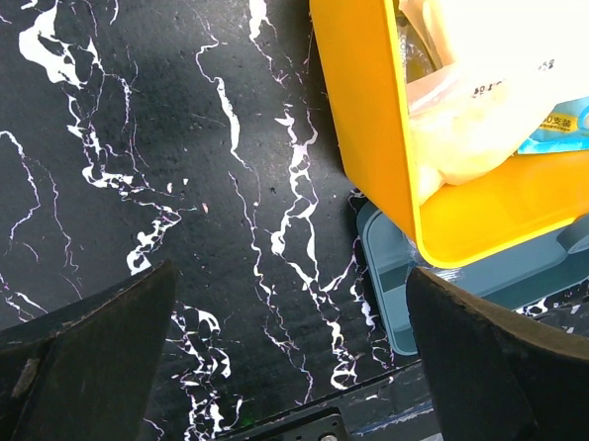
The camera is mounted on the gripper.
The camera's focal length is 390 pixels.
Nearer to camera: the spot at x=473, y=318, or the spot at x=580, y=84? The nearer one is the spot at x=473, y=318.
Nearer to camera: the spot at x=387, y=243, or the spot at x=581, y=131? The nearer one is the spot at x=581, y=131.
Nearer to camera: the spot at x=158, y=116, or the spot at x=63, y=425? The nearer one is the spot at x=63, y=425.
